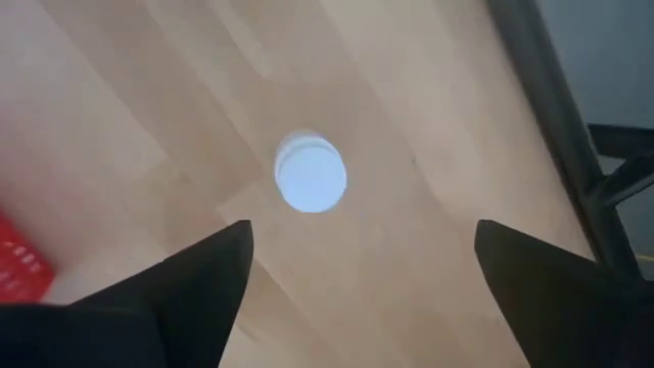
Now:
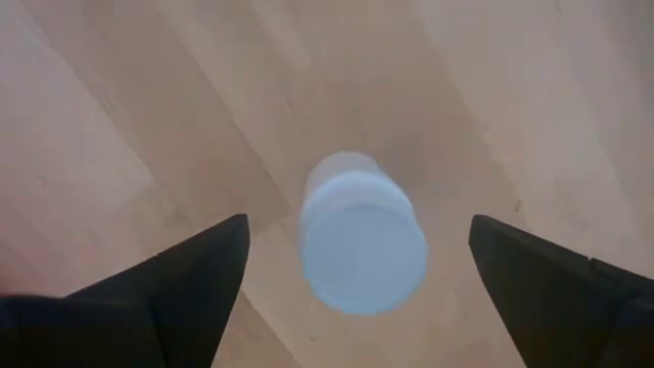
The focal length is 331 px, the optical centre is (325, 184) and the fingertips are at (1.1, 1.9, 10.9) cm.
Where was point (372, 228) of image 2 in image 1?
[318, 164]
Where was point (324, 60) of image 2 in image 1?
[282, 67]
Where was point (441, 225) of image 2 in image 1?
[364, 174]
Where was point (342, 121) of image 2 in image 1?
[296, 108]
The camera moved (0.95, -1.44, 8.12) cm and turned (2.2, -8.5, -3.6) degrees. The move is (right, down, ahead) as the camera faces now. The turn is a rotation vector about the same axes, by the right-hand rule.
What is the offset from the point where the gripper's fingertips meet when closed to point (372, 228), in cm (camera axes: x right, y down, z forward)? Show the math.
In image 1: (318, 164)
Lens distortion: small
Corrected for the turn = (318, 164) rotated by (-2.2, 8.5, 3.6) degrees = (368, 178)
Shift in y = 178 - 228 = -50 px
Pixels from centre = 178 - 184 = -6 px
Depth = (focal length * move down - pixels from centre * move ahead) / shift = (331 * (-1.44) - (-6) * 8.12) / (-50) = (-476.64 - (-48.72)) / (-50) = -427.92 / (-50) = 8.6 cm
Right of the camera = (x - centre x) * depth / focal length = (372 - 325) * 8.6 / 331 = 1.2 cm
Down from the camera = (y - centre y) * depth / focal length = (228 - 184) * 8.6 / 331 = 1.1 cm
From the fingertips = (right, down, depth) - fingertips = (1.2, 1.1, 8.6) - (1.1, 1.9, 10.9) = (0.1, -0.8, -2.3) cm
Between the fingers? maybe
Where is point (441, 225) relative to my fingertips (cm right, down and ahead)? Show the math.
In image 1: (364, 174)
Lens distortion: small
Corrected for the turn = (364, 174) rotated by (-2.2, 8.5, 3.6) degrees = (415, 191)
Shift in y = 191 - 225 = -34 px
Pixels from centre = 191 - 184 = 7 px
Depth = (focal length * move down - pixels from centre * move ahead) / shift = (331 * (-1.44) - 7 * 8.12) / (-34) = (-476.64 - 56.84) / (-34) = -533.48 / (-34) = 15.7 cm
Right of the camera = (x - centre x) * depth / focal length = (441 - 325) * 15.7 / 331 = 5.5 cm
Down from the camera = (y - centre y) * depth / focal length = (225 - 184) * 15.7 / 331 = 1.9 cm
From the fingertips = (right, down, depth) - fingertips = (5.5, 1.9, 15.7) - (1.1, 1.9, 10.9) = (4.4, 0.0, 4.8) cm
Between the fingers? no
